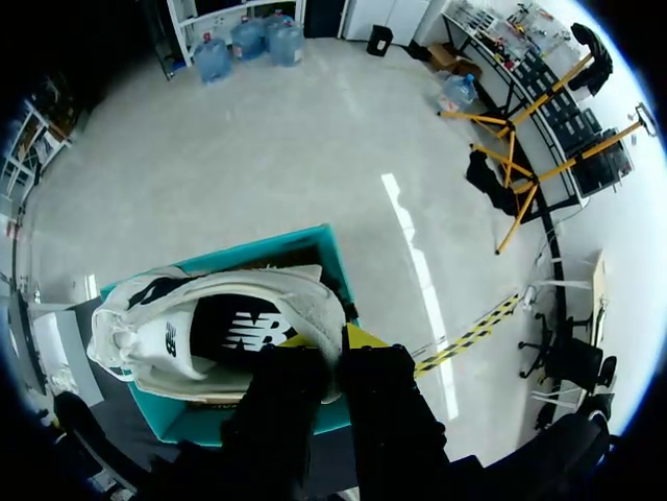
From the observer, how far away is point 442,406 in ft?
3.815

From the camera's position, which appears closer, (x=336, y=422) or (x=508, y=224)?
(x=336, y=422)

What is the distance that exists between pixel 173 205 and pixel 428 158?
181.1 cm

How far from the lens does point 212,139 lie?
4.017ft

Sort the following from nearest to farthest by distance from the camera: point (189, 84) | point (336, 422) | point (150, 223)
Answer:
point (336, 422), point (150, 223), point (189, 84)

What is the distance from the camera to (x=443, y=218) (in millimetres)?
1386

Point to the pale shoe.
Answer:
[210, 333]

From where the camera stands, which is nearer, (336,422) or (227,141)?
(336,422)

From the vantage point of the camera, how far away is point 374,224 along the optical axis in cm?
129.0

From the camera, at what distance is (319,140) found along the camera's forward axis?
1.337m

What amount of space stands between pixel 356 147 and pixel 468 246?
1.050 metres

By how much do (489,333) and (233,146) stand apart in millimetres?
2292

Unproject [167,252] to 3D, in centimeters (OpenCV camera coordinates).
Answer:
(-102.1, 3.3, 106.0)

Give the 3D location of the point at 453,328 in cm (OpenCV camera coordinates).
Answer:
(80.1, 55.1, 126.5)

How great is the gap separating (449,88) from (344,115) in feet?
3.357

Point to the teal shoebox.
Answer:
(303, 251)

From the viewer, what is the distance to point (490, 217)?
4.860ft

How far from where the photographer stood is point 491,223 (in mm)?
1472

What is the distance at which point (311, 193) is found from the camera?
1.261 meters
